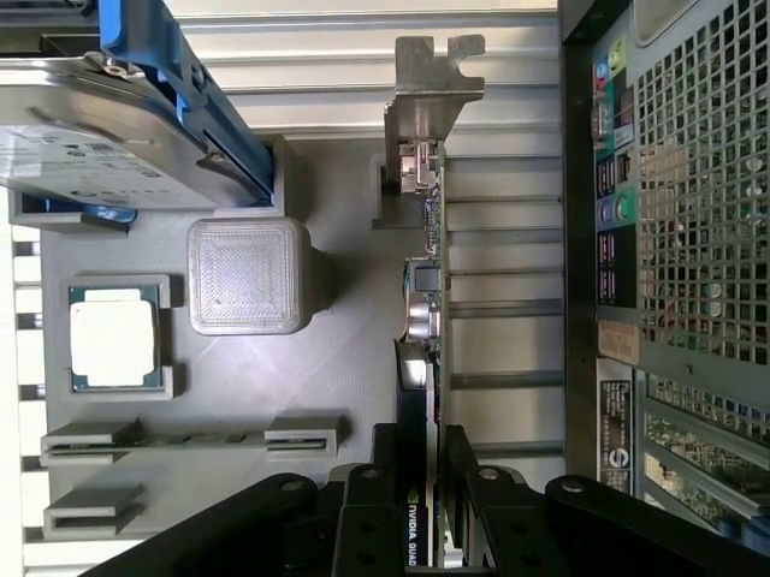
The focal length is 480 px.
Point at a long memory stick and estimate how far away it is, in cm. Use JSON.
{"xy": [182, 439], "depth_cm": 24.5}
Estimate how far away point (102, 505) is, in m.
0.23
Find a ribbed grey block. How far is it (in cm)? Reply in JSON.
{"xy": [247, 277], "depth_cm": 11.5}
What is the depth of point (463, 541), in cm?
11.6
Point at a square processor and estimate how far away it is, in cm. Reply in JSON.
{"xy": [114, 343], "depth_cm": 23.8}
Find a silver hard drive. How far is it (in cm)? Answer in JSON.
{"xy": [98, 134], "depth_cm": 13.7}
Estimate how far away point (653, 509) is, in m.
0.10
